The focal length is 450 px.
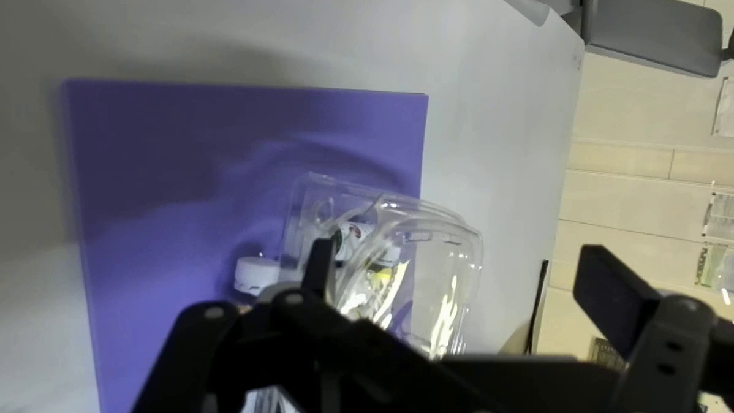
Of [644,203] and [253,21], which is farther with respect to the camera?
[644,203]

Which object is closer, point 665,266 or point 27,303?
point 27,303

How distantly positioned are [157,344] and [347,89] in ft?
0.56

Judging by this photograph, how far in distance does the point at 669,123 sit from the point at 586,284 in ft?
13.82

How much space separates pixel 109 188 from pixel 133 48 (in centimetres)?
5.1

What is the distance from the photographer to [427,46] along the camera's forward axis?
13.65 inches

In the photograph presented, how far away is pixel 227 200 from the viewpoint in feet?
0.69

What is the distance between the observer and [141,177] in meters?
0.17

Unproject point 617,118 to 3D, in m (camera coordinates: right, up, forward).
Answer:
(2.099, 0.738, 3.742)

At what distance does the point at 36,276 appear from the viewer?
15.2 cm

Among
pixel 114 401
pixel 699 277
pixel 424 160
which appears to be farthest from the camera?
pixel 699 277

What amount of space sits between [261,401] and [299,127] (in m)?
0.14

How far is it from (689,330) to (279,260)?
177mm

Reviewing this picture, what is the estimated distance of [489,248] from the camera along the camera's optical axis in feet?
1.93

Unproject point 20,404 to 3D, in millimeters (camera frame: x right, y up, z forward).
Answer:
(-117, -67, 154)

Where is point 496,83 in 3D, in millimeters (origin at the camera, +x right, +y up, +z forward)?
(143, 135, 494)

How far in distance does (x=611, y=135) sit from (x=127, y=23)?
4258 millimetres

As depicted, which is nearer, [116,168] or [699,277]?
[116,168]

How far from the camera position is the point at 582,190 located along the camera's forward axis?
13.070ft

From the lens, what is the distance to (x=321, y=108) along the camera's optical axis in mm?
255

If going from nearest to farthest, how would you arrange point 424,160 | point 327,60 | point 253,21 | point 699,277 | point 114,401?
point 114,401 → point 253,21 → point 327,60 → point 424,160 → point 699,277

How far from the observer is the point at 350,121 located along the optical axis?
0.28 meters

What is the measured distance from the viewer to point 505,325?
28.67 inches
